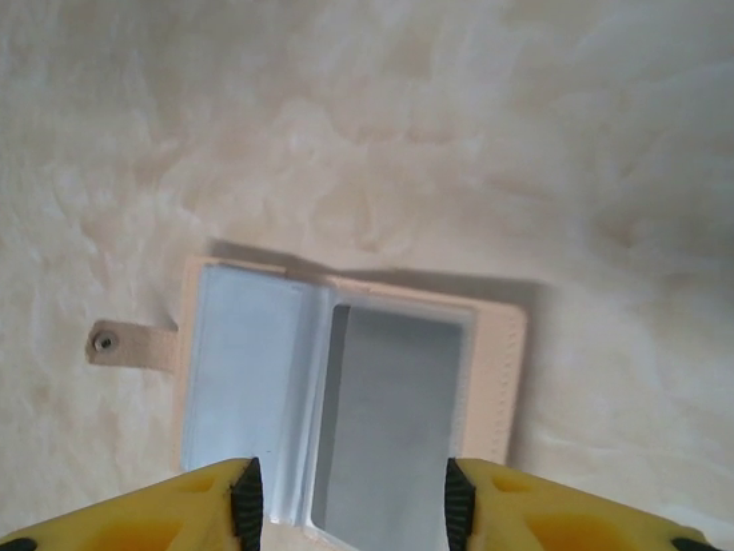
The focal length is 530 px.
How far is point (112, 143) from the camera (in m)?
0.305
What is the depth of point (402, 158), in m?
0.195
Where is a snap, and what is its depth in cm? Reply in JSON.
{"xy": [104, 343], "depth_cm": 24.9}
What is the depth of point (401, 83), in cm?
19.7
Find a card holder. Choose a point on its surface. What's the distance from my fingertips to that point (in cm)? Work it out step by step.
Where the fingertips would meet: pixel (354, 484), depth: about 9.3 cm
Card holder: pixel (351, 407), depth: about 19.7 cm
Forward = object depth - fingertip depth = 19.7 - 9.3 = 10.4 cm
Right of the fingertips: about 0.0 cm
Down from the fingertips: about 1.0 cm
Straight-line distance = sqrt(forward^2 + right^2 + down^2) = sqrt(10.4^2 + 0.0^2 + 1.0^2) = 10.4 cm
